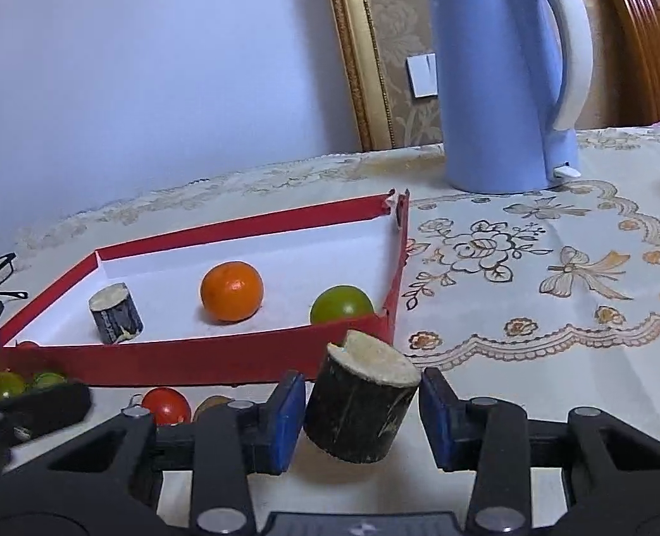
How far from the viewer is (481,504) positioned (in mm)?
59

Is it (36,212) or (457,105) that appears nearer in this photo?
(457,105)

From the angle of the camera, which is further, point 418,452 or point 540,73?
point 540,73

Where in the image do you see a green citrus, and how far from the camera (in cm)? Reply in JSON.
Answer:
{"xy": [342, 304], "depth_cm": 24.8}

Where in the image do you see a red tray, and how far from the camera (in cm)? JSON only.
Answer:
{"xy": [216, 353], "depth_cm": 23.9}

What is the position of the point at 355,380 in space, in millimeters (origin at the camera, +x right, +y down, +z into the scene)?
(6, 30, 122)

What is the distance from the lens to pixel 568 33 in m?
0.324

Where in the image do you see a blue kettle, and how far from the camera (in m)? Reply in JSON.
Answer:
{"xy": [507, 81], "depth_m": 0.396}

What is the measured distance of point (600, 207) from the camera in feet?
1.172

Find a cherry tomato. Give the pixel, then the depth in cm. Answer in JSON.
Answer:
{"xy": [166, 405], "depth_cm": 21.8}

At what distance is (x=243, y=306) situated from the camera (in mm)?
309

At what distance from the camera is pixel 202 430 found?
8.3 centimetres

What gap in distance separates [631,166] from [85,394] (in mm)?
533

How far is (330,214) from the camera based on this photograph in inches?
15.76

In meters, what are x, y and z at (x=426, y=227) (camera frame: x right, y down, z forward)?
(0.083, -0.035, 0.399)

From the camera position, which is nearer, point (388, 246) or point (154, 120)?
point (388, 246)

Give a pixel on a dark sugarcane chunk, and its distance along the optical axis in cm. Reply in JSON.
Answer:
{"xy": [116, 313], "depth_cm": 31.4}

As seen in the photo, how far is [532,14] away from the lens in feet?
1.204

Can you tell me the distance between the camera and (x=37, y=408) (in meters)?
0.146

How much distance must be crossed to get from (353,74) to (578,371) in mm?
858

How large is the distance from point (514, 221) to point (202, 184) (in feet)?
1.947

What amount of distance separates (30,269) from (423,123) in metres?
0.803
